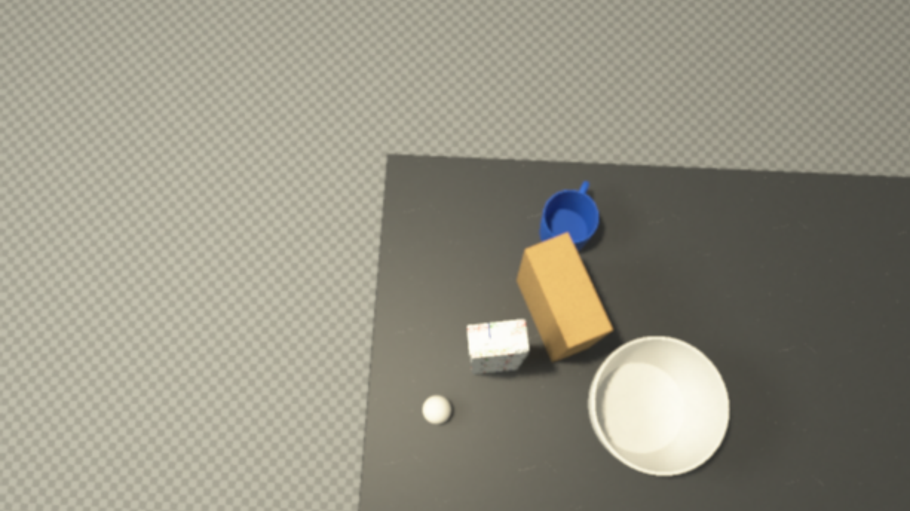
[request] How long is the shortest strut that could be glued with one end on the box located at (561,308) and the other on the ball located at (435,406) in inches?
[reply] 6.4
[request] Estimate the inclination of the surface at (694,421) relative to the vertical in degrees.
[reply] 17
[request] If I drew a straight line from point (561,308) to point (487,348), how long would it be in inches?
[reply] 4.6
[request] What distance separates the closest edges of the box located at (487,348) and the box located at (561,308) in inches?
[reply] 1.6
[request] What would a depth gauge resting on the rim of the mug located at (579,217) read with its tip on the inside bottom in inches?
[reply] 2.9
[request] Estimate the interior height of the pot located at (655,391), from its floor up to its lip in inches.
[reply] 4.2
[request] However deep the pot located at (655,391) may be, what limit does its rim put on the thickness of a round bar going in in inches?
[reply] 6.7
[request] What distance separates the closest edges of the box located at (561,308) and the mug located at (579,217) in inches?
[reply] 0.7
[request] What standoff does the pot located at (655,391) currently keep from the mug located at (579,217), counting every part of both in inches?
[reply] 6.3
